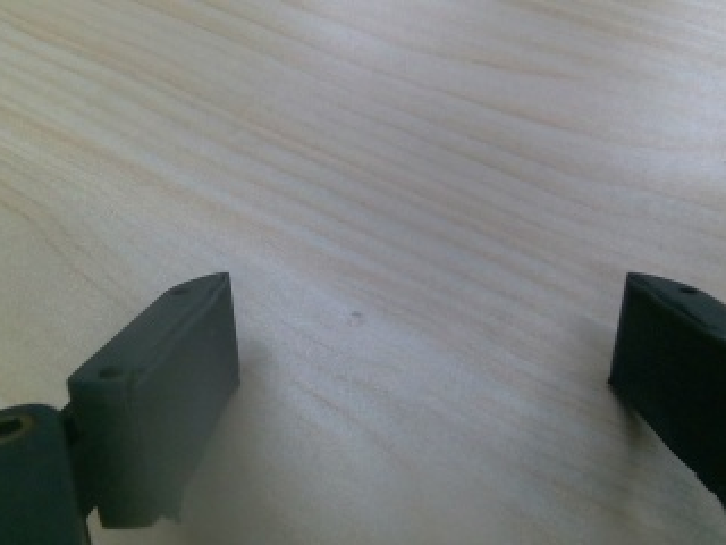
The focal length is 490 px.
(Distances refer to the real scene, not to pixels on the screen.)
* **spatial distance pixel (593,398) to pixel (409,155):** 7 cm
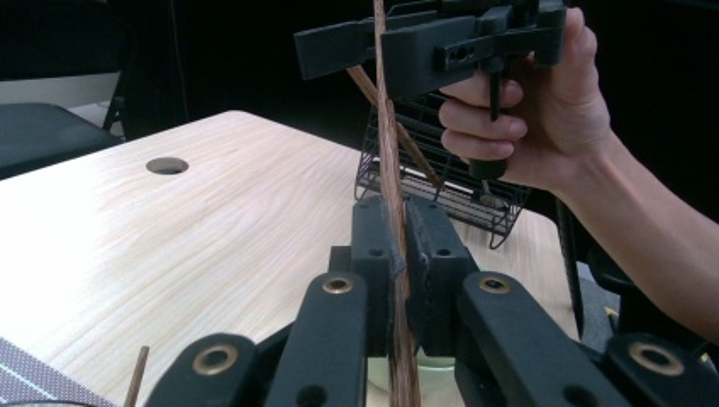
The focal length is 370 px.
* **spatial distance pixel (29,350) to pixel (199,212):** 19 cm
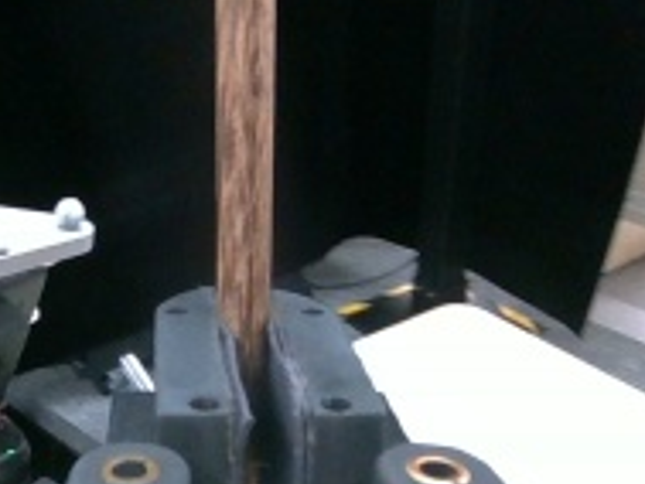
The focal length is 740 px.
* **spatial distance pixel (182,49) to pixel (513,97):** 63 cm
